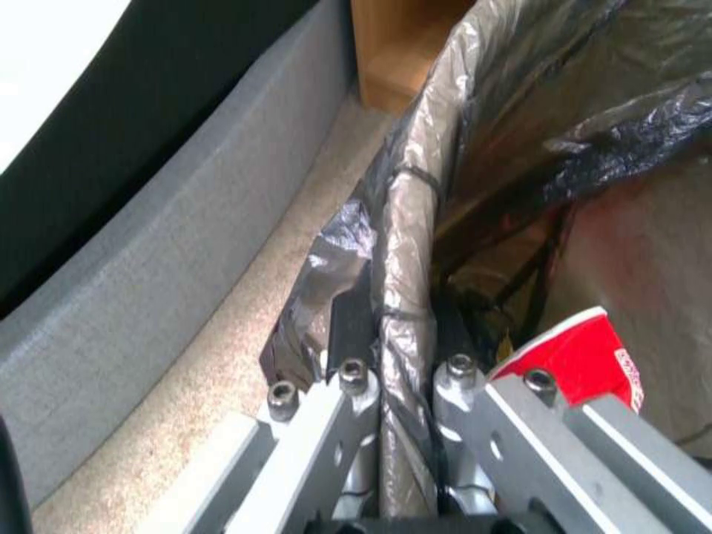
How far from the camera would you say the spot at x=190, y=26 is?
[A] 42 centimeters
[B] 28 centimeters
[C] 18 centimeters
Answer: A
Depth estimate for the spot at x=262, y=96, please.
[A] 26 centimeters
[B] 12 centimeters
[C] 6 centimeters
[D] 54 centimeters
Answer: D
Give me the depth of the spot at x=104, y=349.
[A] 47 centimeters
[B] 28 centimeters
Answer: A
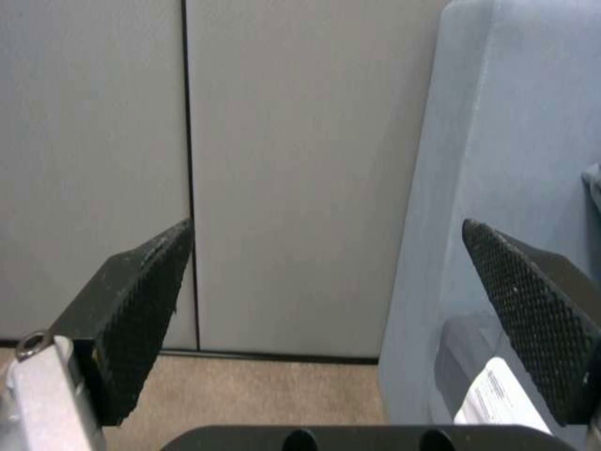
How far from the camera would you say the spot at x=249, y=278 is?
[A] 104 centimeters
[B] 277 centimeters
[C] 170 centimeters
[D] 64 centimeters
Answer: D
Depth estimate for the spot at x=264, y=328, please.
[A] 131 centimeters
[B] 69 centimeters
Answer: B
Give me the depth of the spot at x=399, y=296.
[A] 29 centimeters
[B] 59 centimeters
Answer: B
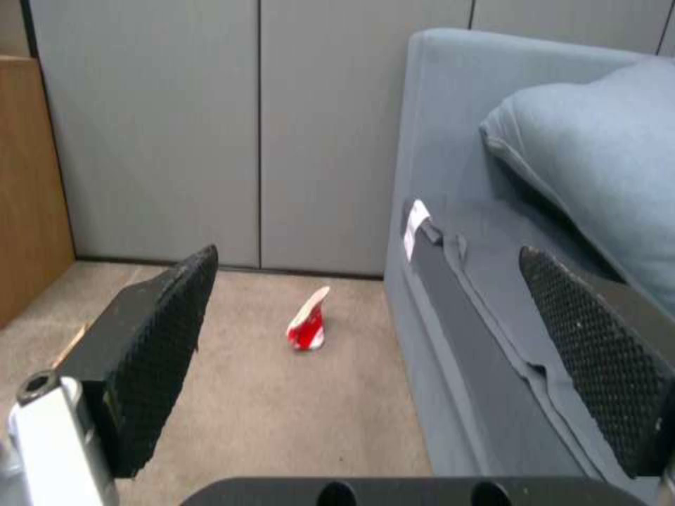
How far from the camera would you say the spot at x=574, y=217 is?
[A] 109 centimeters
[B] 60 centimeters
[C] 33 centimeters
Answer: B
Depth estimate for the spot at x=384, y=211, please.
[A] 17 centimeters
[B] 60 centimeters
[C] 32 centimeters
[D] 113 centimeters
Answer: D
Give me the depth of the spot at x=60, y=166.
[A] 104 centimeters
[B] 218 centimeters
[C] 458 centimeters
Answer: A
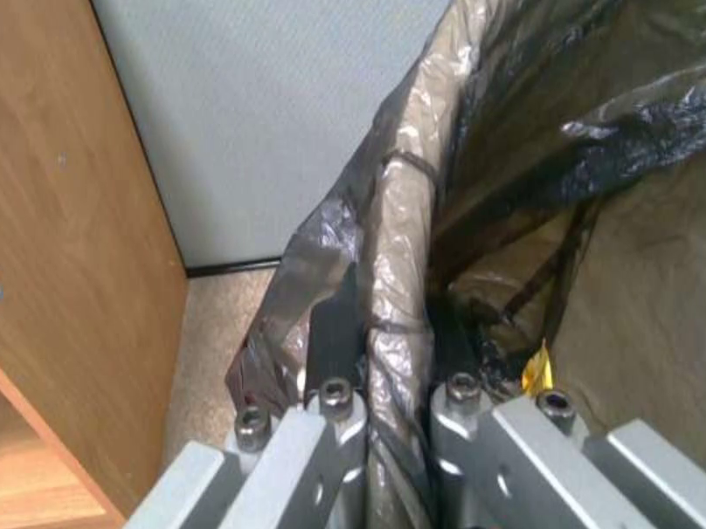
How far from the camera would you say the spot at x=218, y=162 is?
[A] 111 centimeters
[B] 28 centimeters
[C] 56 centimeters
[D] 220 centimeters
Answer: C
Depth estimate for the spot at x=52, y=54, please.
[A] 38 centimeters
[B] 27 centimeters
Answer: A
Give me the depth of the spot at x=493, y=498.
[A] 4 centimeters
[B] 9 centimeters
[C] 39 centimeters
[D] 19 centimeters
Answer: B
